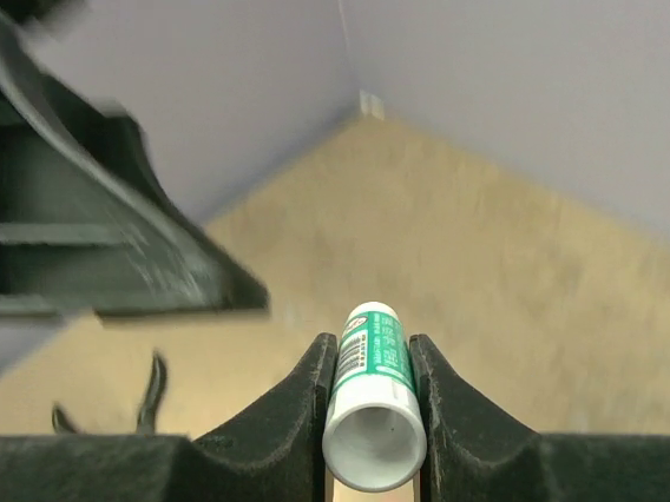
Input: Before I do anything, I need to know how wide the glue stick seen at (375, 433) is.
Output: 18 millimeters
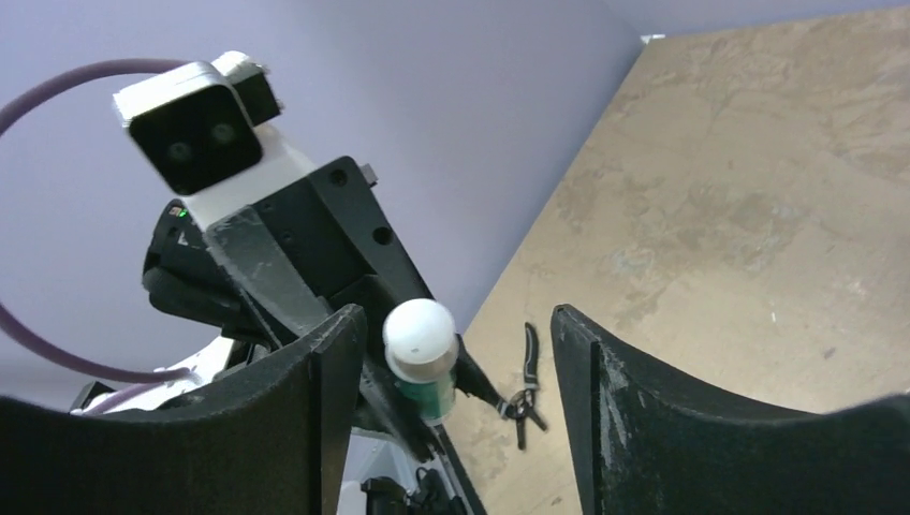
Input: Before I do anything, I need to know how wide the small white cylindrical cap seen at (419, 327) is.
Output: 19 millimeters
